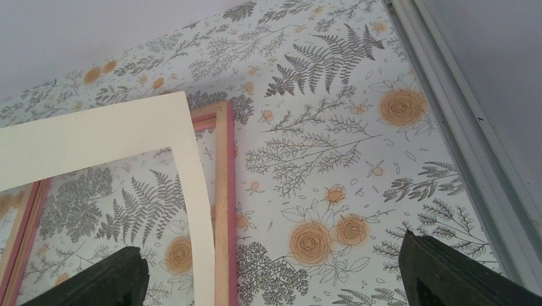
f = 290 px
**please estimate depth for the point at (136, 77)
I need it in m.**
0.487 m

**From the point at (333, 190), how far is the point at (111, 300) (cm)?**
24.4 cm

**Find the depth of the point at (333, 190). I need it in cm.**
29.6 cm

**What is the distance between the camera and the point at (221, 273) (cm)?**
27.6 cm

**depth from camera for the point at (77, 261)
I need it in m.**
0.361 m

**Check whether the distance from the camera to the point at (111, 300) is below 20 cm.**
Yes

